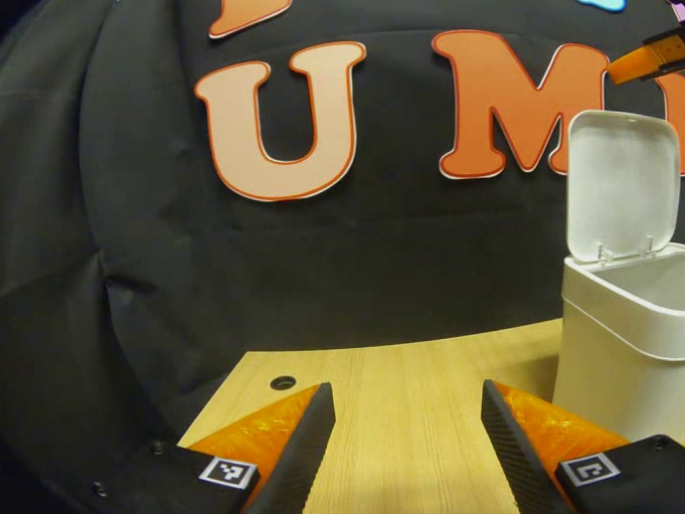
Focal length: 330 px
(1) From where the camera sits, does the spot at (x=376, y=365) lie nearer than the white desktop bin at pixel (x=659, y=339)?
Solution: Nope
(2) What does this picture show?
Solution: A gripper's two fingers reach over a wooden table with a white lidded bin on the right, in front of a dark cloth decorated with large letters.
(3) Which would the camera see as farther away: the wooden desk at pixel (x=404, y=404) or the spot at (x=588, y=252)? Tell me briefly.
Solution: Farther: the wooden desk at pixel (x=404, y=404)
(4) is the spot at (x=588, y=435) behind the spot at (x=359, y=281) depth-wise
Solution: Nope
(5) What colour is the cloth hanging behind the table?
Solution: The cloth is black.
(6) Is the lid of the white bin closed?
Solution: No, the lid is standing open.
